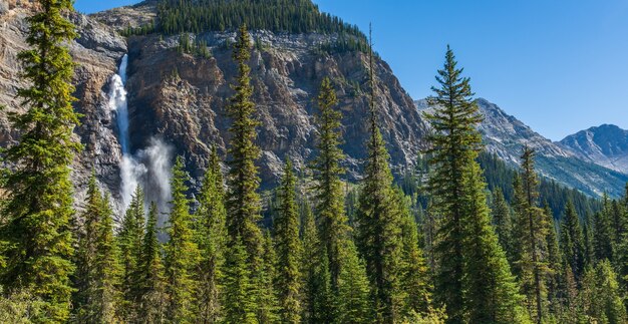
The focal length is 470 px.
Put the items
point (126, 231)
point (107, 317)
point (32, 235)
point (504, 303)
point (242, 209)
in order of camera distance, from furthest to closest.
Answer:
point (126, 231) > point (107, 317) > point (242, 209) > point (504, 303) > point (32, 235)

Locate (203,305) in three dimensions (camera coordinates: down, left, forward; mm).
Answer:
(9589, 7410, 31188)

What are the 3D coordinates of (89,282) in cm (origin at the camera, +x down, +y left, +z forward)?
(1109, 2066, 4300)

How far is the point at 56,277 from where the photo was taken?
1727cm

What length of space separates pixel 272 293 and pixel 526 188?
25.2 m

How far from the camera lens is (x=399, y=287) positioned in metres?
30.9

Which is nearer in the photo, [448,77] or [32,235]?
[32,235]

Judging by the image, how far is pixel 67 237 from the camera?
17.1m

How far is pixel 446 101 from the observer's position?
27.6m

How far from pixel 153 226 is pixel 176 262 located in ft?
12.4

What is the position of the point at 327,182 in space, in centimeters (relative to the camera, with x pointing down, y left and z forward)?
(159, -107, 3694)

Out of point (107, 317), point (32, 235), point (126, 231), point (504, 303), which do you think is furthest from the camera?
point (126, 231)

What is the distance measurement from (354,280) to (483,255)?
944cm

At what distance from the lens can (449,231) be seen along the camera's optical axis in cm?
2684

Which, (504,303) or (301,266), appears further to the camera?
(301,266)

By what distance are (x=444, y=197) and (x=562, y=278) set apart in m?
64.1

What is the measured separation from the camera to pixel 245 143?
1267 inches

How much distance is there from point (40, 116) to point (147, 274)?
2018 centimetres

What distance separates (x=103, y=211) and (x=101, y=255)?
4.02 meters

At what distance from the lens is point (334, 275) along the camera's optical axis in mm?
37594

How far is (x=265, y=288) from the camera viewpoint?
33.3 meters

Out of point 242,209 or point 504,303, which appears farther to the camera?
point 242,209

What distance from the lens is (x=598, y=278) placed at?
63.8 meters
